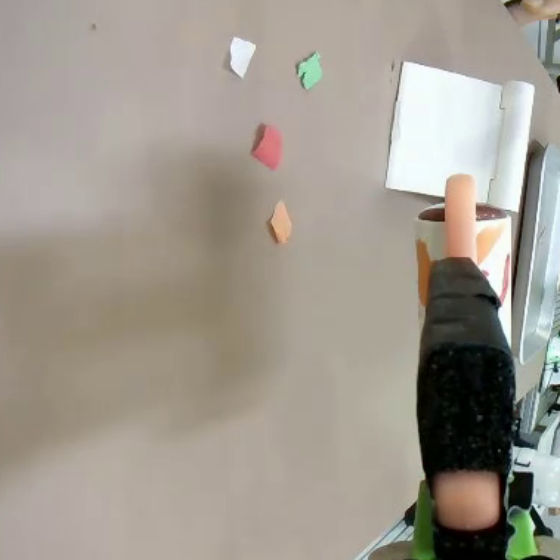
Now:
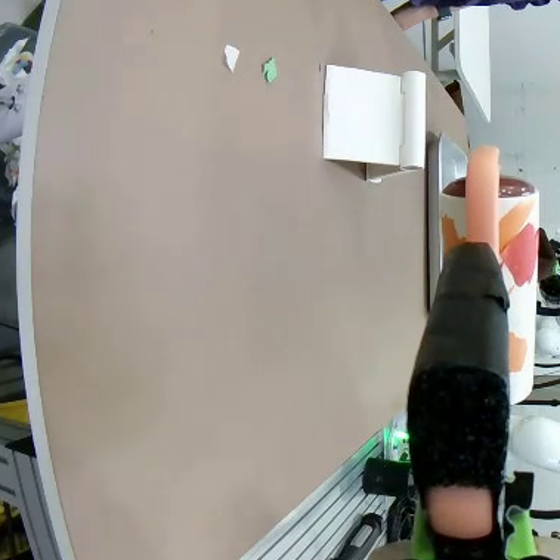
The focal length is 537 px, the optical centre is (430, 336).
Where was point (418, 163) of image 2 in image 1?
[511, 206]
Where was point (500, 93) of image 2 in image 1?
out of view
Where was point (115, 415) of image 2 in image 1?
out of view
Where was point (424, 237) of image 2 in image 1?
[513, 265]
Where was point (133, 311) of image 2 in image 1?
[59, 446]
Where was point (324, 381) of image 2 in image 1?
[356, 463]
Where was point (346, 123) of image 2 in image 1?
[421, 143]
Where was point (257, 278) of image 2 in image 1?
[266, 363]
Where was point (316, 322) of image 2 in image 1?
[353, 398]
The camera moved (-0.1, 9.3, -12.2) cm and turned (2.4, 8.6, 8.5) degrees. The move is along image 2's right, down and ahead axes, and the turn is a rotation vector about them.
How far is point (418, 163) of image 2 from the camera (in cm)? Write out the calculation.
Same point in image 1: (511, 206)
Lens distortion: too large to triangulate
Depth by eye ≈ 54.7 cm
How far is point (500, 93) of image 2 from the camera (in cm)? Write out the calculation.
Same point in image 1: out of view, so can't triangulate
Depth by eye ≈ 397.9 cm
